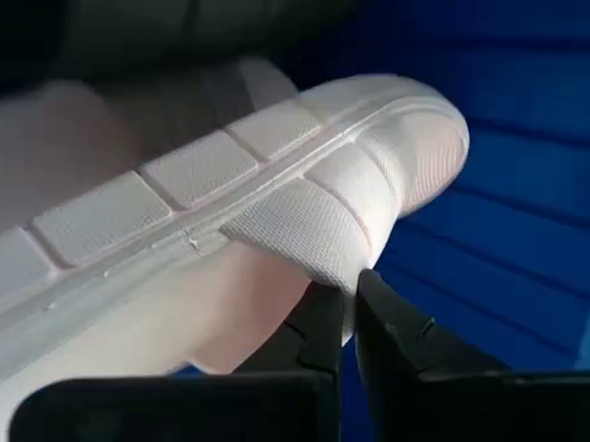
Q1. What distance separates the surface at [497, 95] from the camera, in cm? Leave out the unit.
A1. 14.5

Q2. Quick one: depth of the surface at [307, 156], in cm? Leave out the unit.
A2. 10.2

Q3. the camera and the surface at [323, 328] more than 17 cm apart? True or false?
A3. false

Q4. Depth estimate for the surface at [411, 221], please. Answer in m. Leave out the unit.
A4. 0.201

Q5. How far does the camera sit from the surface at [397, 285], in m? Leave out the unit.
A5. 0.227

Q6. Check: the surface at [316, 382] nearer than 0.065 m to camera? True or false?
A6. true

